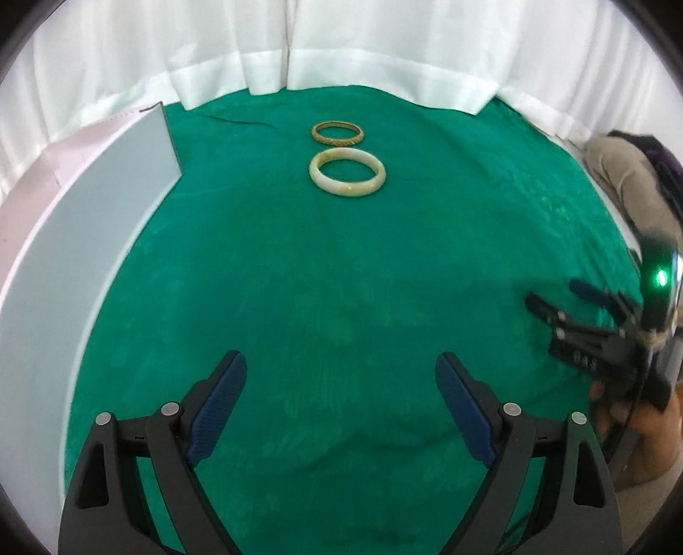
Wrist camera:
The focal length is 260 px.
- Is it more than 10in from the camera to the surface at (285, 468)?
- no
- distance camera the surface at (515, 353)
Roughly is fine.
- Seen from the camera, the surface at (515, 353) lies at a depth of 7in.
- How far does the camera sit from the surface at (458, 111)? Roughly is fine.
- The surface at (458, 111) is at a depth of 17in.
- Camera distance of the surface at (223, 474)? Roughly is fine.
- The distance from the camera to the surface at (223, 474) is 4in.
- Depth of the surface at (225, 246) from the viewer? Roughly is fine.
- In this image, the depth of the surface at (225, 246) is roughly 8in.
